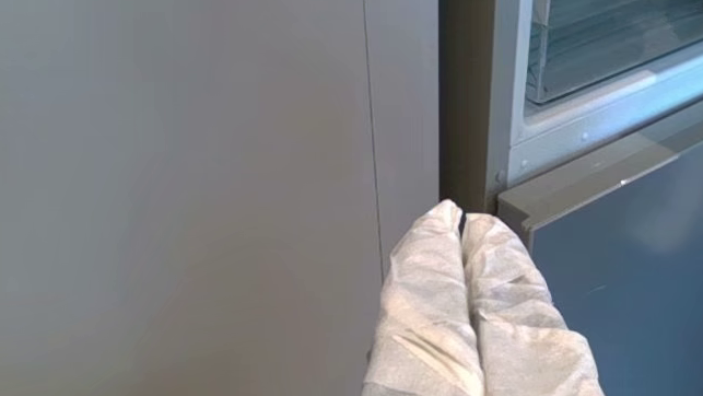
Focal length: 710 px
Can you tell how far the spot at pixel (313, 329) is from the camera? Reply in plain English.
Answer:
Depth: 666 millimetres.
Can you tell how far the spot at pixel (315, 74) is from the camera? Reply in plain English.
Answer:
539 millimetres from the camera.
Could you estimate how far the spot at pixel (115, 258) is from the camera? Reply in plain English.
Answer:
I'd estimate 518 millimetres.
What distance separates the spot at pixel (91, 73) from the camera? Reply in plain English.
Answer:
453 millimetres, roughly.
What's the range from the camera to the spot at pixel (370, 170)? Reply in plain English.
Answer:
Estimated at 615 millimetres.
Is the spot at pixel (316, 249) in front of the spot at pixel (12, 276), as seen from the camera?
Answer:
No
